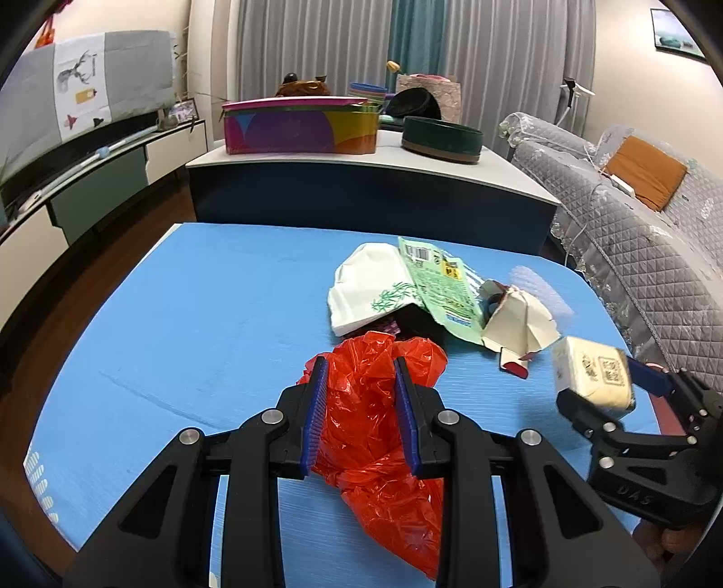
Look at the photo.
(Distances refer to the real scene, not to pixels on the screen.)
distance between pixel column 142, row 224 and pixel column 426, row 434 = 158.7 centimetres
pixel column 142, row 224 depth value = 107.6 centimetres
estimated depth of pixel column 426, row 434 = 7.0 centimetres
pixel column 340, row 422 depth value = 11.2 centimetres
